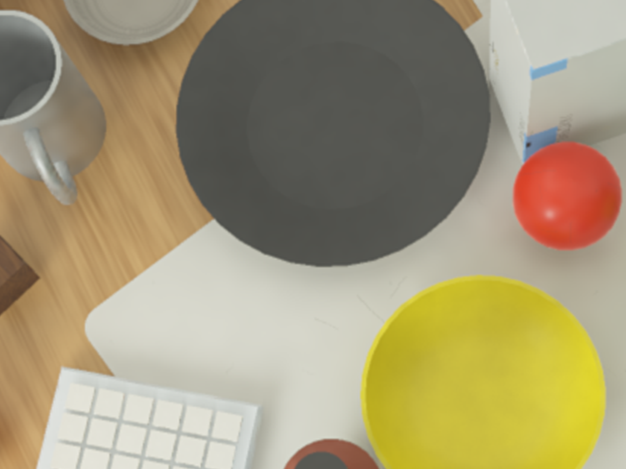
The 3D distance between the plate located at (333, 117) and the point at (306, 290) comes to 4.6 inches.
From where the picture was taken, the point at (403, 70) is about 39.8 inches away.
The point at (382, 132) lies at roughly 39.4 inches from the camera.
